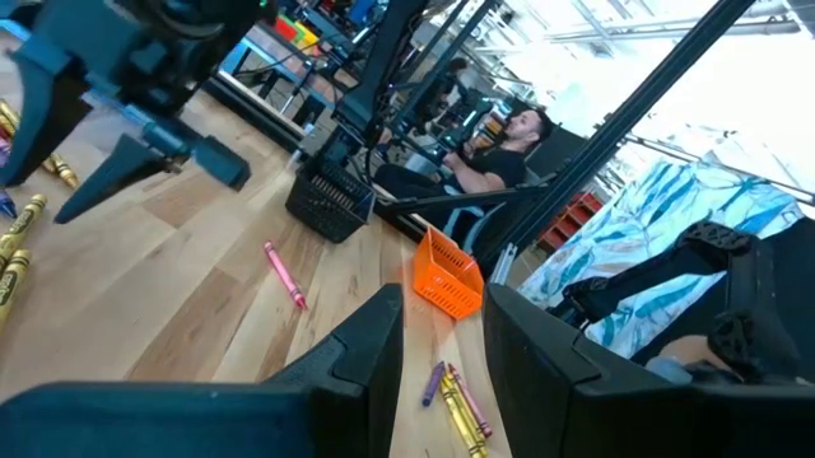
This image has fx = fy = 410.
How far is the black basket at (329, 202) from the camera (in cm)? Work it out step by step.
True size ≈ 10.2 cm
Edge pixels: (296, 178), (364, 223)
Size in pixels = √((364 − 296)² + (223 − 178)²) = 82 px
Distance from the camera = focal length × true size / size in pixels = 410 × 10.2 / 82 = 51.0 cm
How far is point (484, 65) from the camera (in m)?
4.117
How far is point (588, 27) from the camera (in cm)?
395.7
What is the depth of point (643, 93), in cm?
69.1
